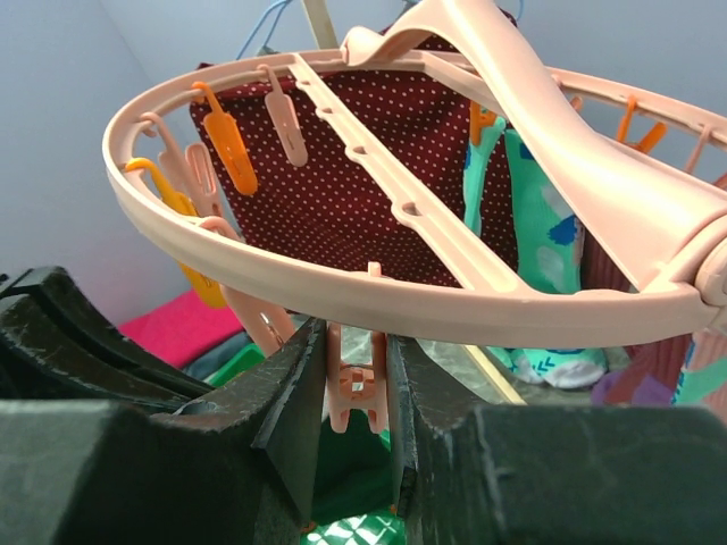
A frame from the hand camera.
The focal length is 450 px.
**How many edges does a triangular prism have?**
Nine edges.

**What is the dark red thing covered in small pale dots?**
It is a piece of dotted cloth.

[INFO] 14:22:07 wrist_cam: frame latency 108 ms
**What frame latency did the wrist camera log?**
The wrist camera logged a frame latency of 108 ms.

**What is the depth value of pixel (131, 344)? (in centimeters)**
21.6 centimeters.

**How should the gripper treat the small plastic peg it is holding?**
Grip it gently but firmly.

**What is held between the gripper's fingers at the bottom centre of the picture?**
A pinkish plastic clothes peg.

